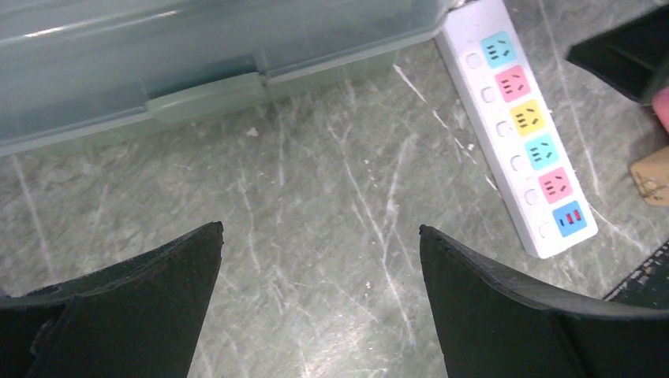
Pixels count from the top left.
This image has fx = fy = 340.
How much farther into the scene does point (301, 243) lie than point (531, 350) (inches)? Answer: 13.0
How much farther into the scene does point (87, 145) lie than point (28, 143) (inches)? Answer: 3.5
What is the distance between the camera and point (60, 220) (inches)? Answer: 14.9
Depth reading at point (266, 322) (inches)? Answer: 15.5
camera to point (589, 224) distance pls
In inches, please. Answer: 15.4
